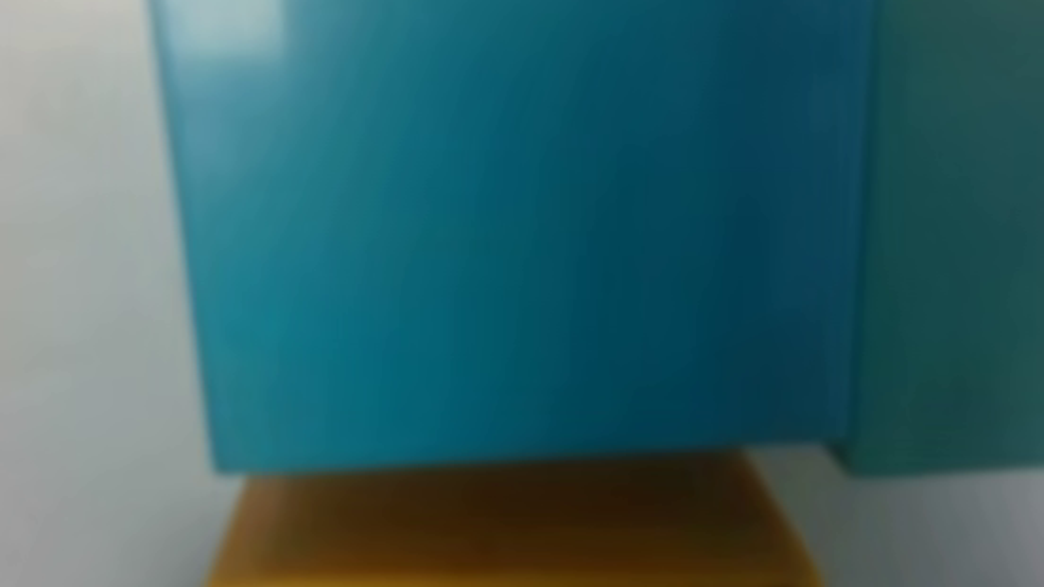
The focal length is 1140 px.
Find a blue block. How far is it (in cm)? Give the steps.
Pixel: (521, 148)
Opposite edges: (178, 181), (859, 181)
Span in the image = 859 - 178 = 681 px
Actual span: about 4.1 cm
Distance from the camera = focal length * actual span / span in the image = 1140 * 4.1 / 681 = 6.9 cm
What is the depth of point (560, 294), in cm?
7.1
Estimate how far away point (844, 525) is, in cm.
11.7
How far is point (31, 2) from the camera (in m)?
0.098
